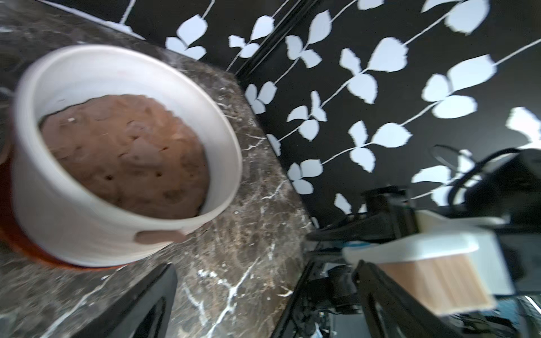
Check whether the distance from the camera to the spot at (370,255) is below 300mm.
yes
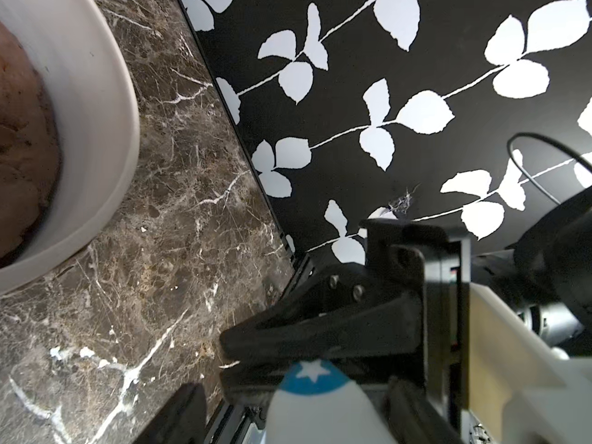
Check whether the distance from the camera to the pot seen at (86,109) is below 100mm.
no
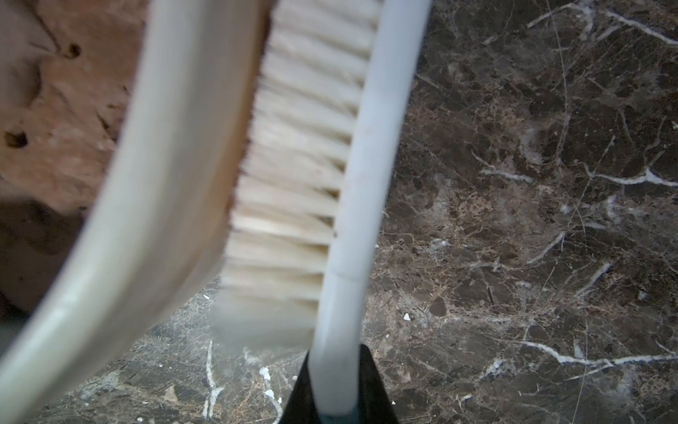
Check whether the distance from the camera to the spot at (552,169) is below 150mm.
no
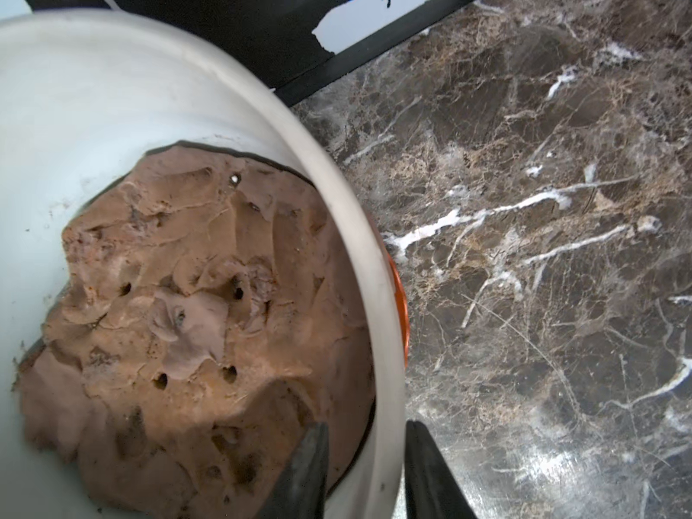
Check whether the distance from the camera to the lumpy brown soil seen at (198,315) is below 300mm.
yes
